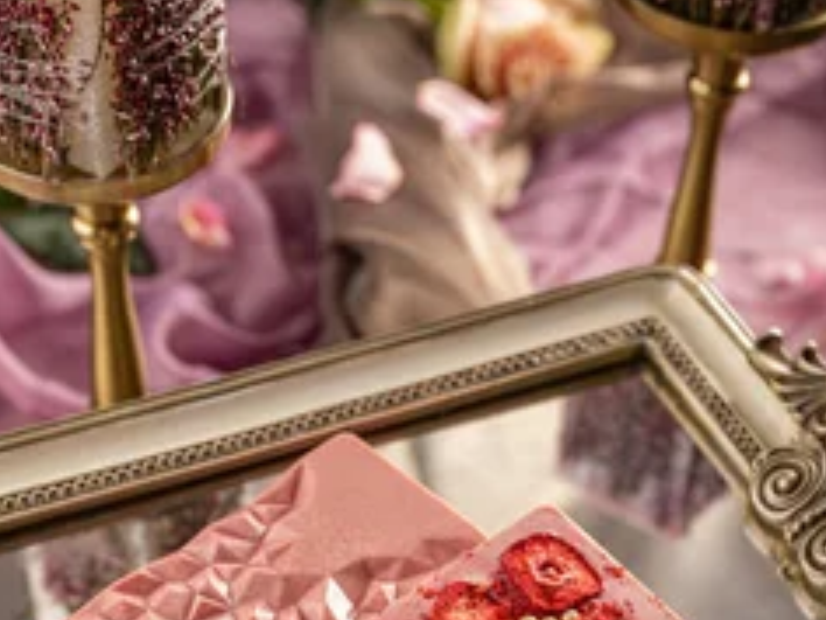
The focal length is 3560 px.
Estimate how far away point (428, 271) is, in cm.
126.7
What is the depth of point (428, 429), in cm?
108.5
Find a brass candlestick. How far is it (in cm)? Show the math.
Position in the image: (106, 239)
Edge pixels: (106, 180), (110, 404)
Apparent size = √((110 - 106)² + (404 - 180)²) = 224 px
Actual size ≈ 7.1 cm
Distance from the camera = focal length × actual size / apparent size = 3560 × 7.1 / 224 = 112.8 cm
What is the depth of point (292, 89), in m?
1.405
